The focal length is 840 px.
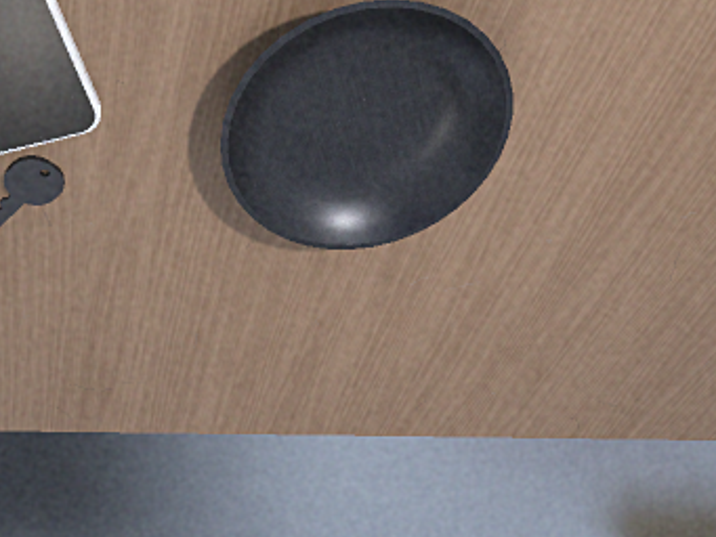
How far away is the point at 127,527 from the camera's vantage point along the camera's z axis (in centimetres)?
176.4

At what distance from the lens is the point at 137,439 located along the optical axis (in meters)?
1.552

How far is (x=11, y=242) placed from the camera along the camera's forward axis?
1.221 ft

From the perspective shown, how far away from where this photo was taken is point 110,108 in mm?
337

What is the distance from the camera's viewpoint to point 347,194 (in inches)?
15.26

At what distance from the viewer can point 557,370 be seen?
0.538 metres

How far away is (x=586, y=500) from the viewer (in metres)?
2.127

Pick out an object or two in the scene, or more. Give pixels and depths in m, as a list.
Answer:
- bowl (366, 124): 0.366 m
- key (28, 187): 0.351 m

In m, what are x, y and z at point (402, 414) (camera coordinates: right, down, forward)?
(0.028, 0.094, 0.536)

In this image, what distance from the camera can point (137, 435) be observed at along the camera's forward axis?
60.74 inches
